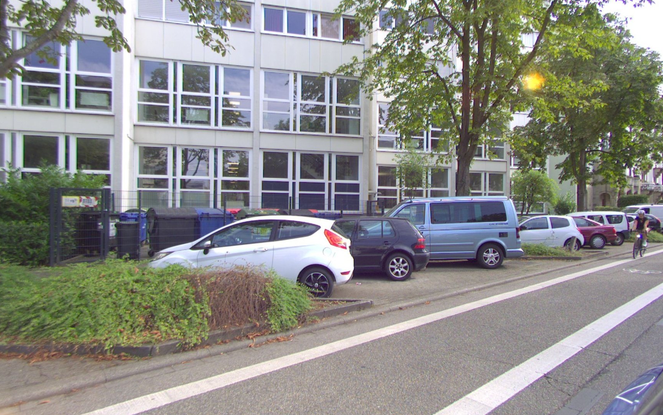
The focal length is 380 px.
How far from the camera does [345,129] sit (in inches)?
792

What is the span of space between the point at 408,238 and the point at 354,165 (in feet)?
40.9

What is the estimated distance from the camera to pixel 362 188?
19345 millimetres

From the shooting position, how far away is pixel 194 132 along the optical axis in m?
17.2

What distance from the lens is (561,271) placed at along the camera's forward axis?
10158mm

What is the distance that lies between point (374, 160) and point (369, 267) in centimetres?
1543

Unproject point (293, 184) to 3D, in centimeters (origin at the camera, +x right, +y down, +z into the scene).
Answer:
(-185, -107, 1852)

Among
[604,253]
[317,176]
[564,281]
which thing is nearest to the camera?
[564,281]

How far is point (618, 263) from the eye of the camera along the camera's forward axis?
11775 millimetres

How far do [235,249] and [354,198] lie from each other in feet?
42.7

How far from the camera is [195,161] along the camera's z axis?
2200cm

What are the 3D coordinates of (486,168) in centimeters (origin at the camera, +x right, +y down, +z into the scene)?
(1097, -265, 2747)

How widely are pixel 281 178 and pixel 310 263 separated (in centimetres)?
1198

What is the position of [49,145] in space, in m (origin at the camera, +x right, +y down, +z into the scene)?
(-13.63, -2.86, 18.11)

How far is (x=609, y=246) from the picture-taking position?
1717 cm

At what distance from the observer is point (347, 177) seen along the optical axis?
20.3 meters

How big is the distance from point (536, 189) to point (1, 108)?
31654 millimetres

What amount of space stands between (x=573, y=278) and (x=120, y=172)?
15362 mm

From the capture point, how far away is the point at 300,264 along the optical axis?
6.56 meters

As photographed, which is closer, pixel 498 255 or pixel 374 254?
pixel 374 254

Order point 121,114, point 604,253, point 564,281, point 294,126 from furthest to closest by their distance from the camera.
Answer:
point 294,126 → point 121,114 → point 604,253 → point 564,281

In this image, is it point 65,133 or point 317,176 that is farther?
point 317,176

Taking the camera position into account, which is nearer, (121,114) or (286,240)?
(286,240)
